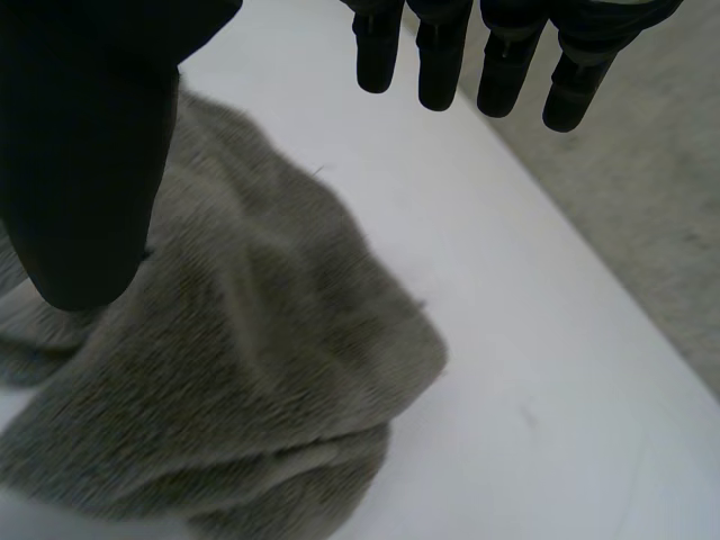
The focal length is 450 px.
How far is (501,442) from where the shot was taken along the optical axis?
1.066 feet

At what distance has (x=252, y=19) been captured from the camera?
1.507 feet

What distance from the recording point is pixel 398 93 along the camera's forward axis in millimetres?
562

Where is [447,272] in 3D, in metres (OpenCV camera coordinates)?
(0.083, 0.006, 0.406)

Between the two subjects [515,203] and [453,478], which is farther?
[515,203]

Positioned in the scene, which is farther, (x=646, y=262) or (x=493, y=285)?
(x=646, y=262)

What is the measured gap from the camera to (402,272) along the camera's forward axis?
0.370 meters

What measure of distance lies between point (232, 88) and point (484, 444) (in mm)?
349

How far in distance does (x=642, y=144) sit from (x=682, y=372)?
1.016 ft

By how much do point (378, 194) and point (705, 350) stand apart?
52.8 centimetres

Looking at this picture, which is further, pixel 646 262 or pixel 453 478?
pixel 646 262

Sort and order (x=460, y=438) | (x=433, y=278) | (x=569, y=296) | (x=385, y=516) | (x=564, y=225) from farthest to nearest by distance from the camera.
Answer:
(x=564, y=225)
(x=569, y=296)
(x=433, y=278)
(x=460, y=438)
(x=385, y=516)

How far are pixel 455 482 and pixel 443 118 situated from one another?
0.471 meters

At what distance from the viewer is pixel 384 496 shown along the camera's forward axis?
25.1cm

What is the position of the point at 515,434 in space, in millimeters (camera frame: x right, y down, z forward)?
(122, 129, 338)

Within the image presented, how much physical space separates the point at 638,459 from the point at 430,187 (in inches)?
13.03

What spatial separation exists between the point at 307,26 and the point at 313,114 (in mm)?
169

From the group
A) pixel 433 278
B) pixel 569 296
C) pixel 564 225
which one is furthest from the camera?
pixel 564 225

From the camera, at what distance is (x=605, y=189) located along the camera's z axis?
62.5 cm

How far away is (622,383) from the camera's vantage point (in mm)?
477

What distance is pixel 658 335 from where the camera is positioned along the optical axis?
613mm

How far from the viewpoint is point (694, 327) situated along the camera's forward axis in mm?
602

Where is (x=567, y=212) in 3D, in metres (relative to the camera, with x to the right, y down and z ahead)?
(0.319, -0.082, 0.665)
